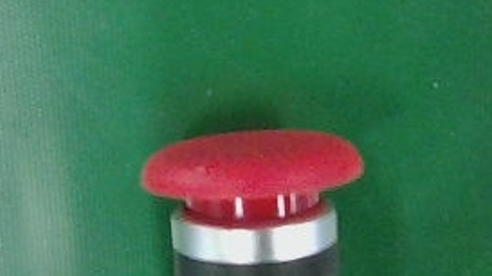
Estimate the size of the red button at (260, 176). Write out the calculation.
Actual size: about 4.0 cm
Edges: (143, 176), (359, 176)
Apparent size = 359 - 143 = 216 px
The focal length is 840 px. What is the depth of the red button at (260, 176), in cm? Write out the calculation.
Depth = focal length * actual size / apparent size = 840 * 4.0 / 216 = 15.6 cm
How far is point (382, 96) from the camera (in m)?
0.169
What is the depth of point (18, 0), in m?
0.167
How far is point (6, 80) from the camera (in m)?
0.170
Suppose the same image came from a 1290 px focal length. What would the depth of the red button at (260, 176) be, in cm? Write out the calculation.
Depth = focal length * actual size / apparent size = 1290 * 4.0 / 216 = 23.9 cm
